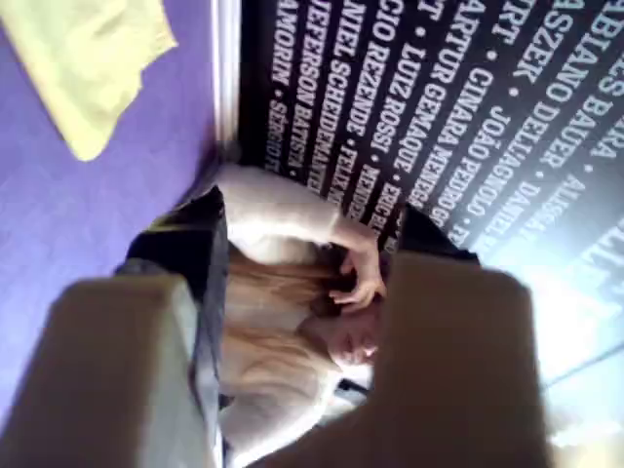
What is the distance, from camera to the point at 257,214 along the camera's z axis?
0.755 metres

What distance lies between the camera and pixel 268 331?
940 mm

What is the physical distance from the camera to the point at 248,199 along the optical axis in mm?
751

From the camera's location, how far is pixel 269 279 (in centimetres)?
88.9
